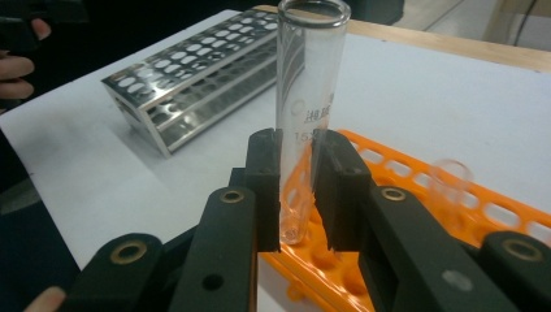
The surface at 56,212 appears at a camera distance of 0.292 meters.
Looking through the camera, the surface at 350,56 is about 0.432 meters away.
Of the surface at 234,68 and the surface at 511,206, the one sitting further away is the surface at 234,68.
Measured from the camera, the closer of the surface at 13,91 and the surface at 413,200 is the surface at 413,200.
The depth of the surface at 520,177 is 0.242 meters.
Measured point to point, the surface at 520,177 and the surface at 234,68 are 0.314 meters apart.
